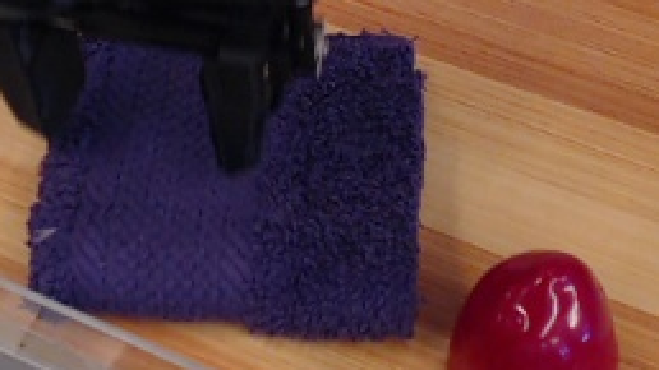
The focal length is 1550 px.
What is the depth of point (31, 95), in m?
0.405
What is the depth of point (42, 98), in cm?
40.8
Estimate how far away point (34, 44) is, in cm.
39.8
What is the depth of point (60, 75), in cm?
41.7
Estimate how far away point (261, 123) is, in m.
0.386
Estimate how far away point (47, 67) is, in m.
0.408
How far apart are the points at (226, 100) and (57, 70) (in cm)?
5.9
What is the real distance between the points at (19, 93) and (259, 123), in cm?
6.6
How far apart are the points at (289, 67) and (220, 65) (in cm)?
1.9
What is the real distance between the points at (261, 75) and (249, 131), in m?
0.023
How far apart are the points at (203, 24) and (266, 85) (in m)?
0.022
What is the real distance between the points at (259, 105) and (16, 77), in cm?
6.7
